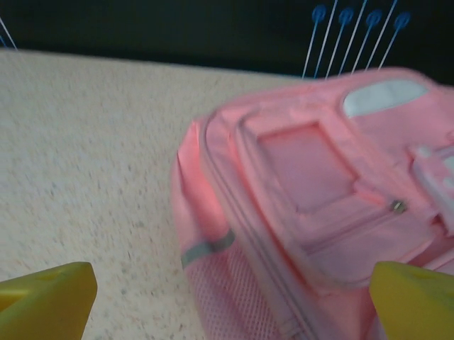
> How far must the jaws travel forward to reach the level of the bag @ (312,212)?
That'd be 10.3cm.
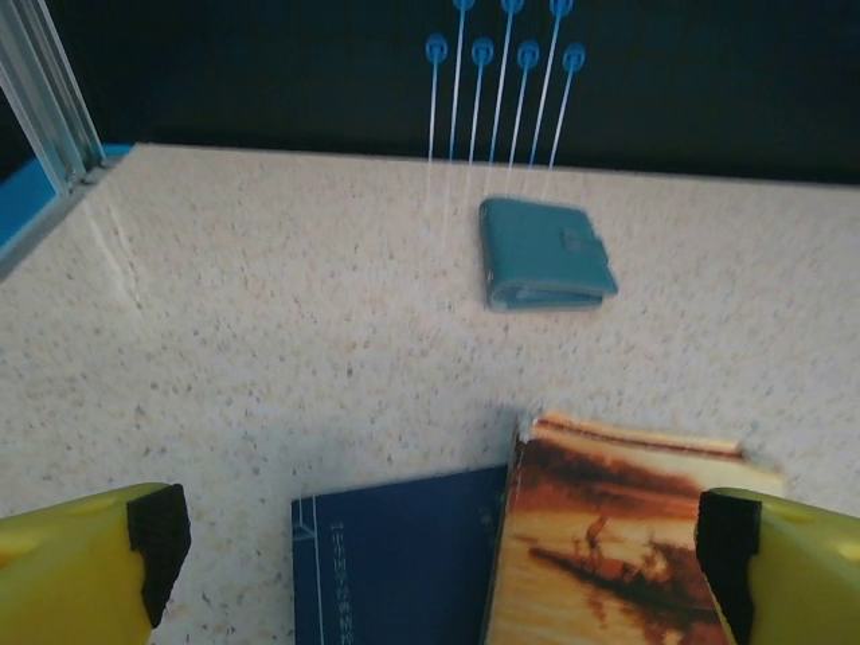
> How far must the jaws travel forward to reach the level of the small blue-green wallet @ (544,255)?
That'd be 24.5cm.
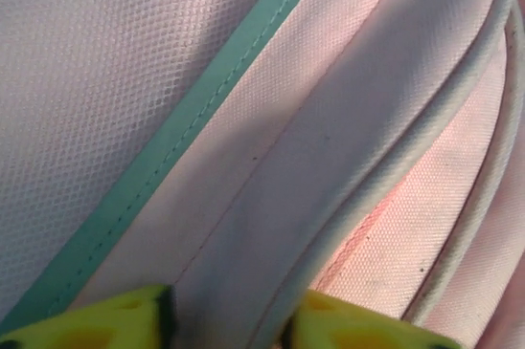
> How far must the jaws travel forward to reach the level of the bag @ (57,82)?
That'd be 1.9cm.
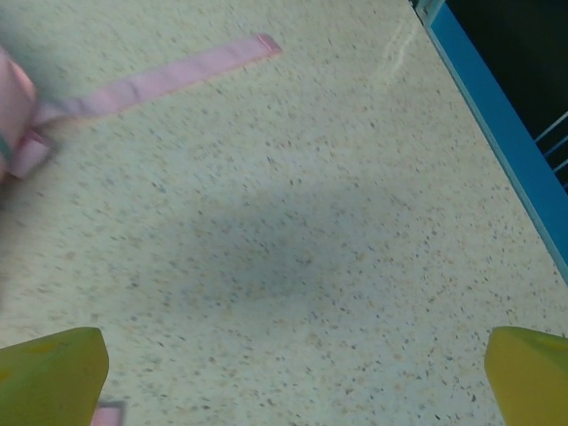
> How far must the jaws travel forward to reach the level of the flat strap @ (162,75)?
That'd be 26.5cm.
